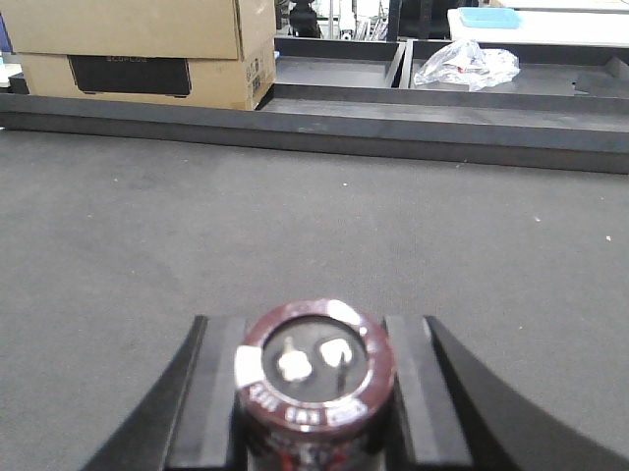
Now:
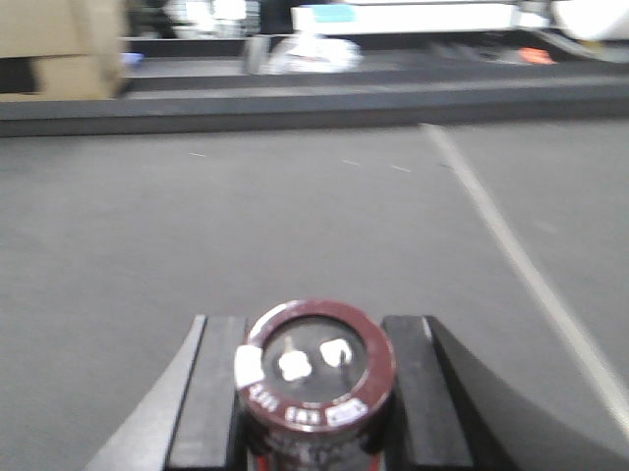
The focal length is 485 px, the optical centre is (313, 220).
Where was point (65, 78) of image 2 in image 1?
[215, 85]
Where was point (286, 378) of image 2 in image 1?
moved
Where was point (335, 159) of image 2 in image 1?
[505, 205]
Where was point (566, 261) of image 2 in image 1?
out of view
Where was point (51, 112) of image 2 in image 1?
[197, 119]
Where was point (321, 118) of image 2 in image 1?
[487, 151]
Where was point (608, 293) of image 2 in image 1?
out of view
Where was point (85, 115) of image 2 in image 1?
[231, 125]
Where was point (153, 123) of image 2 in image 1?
[298, 139]
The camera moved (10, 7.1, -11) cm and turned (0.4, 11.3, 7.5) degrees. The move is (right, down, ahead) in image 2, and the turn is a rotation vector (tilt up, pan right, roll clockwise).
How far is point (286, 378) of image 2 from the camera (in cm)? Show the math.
Same point in image 1: it moved, so can't triangulate
Estimated depth ≈ 9.0 cm
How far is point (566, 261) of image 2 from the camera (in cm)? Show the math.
Same point in image 1: out of view, so can't triangulate
Estimated depth ≈ 67.0 cm
